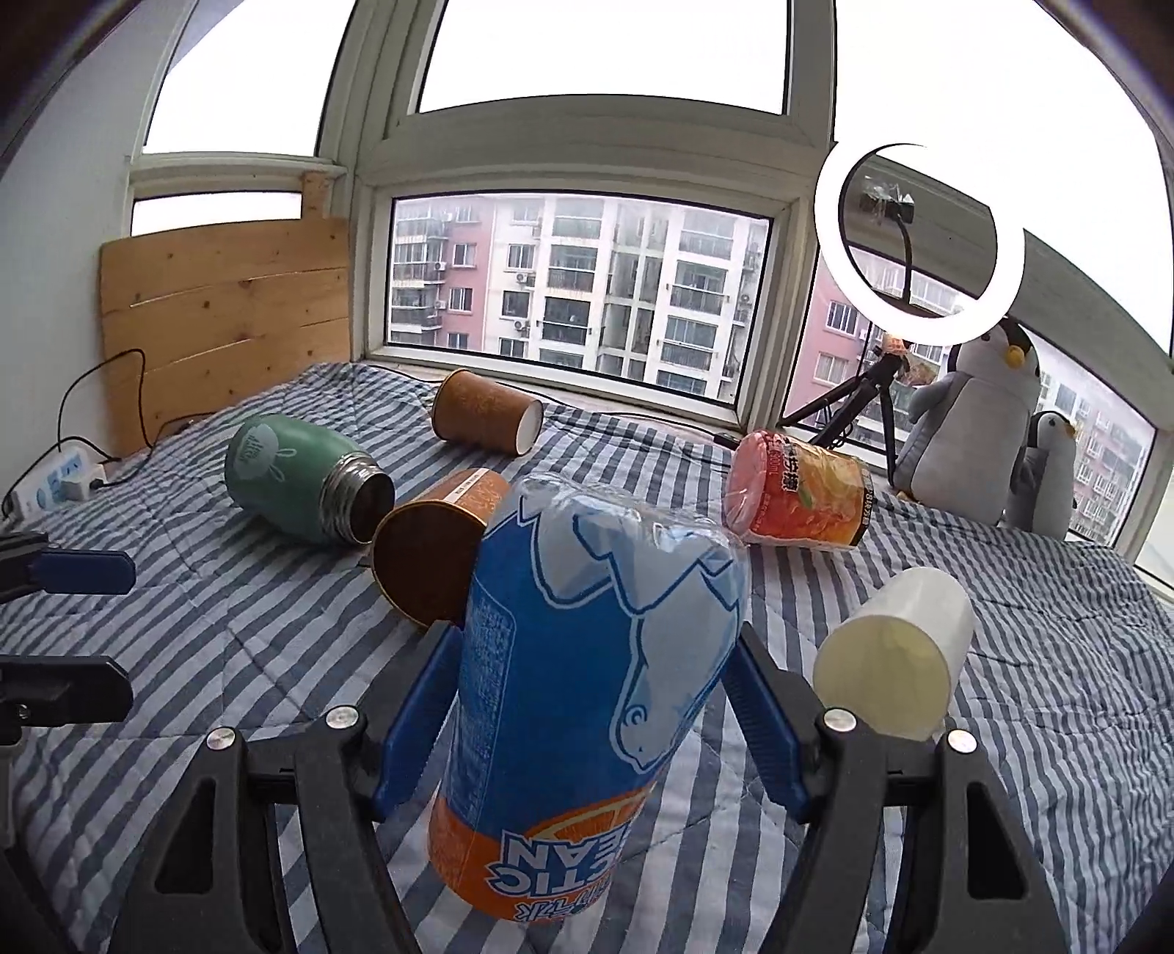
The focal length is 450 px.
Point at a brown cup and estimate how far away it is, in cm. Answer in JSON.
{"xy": [491, 415], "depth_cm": 37.8}
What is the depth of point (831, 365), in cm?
54.8
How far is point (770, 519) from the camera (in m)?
0.291
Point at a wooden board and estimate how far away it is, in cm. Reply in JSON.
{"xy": [271, 296], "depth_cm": 49.5}
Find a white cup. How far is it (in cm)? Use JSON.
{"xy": [890, 664], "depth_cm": 15.8}
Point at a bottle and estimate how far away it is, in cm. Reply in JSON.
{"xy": [307, 478], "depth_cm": 22.7}
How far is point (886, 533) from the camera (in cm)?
37.1
